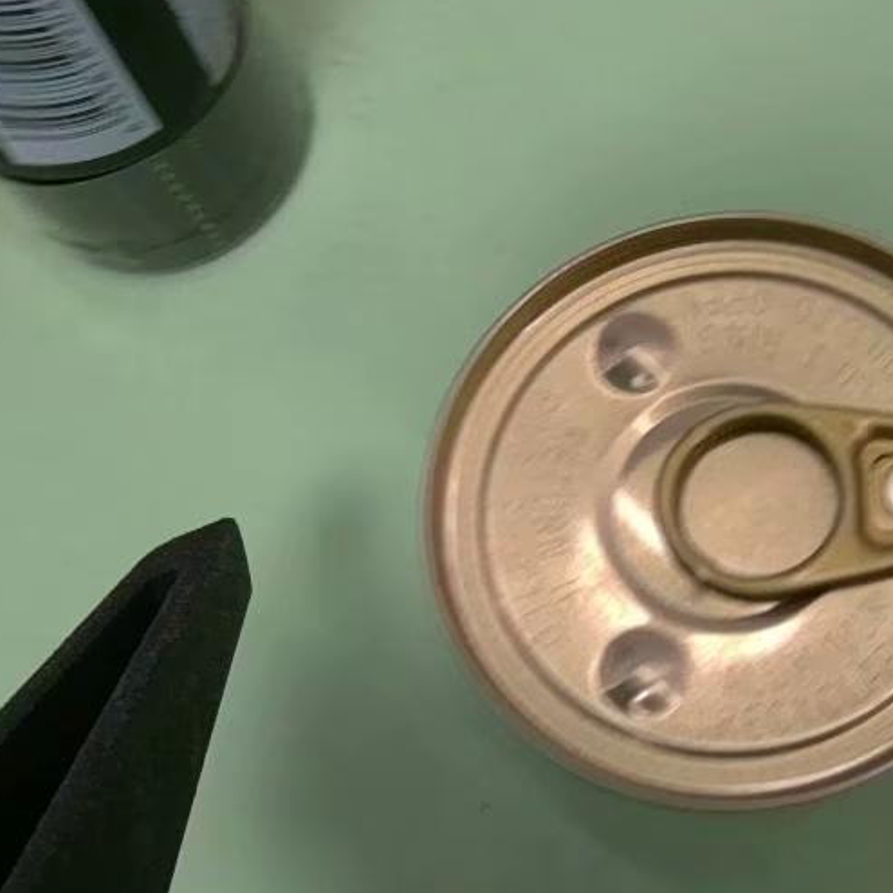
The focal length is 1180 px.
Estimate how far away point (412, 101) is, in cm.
18.5
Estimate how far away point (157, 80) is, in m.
0.147
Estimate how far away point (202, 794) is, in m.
0.161
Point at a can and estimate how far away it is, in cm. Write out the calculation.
Pixel: (740, 507)
Edge pixels: (738, 215), (738, 807)
Span in the image = 807 - 215 = 592 px
Actual span ≈ 6.6 cm
Distance = focal length * actual span / span in the image = 1180 * 6.6 / 592 = 13.2 cm
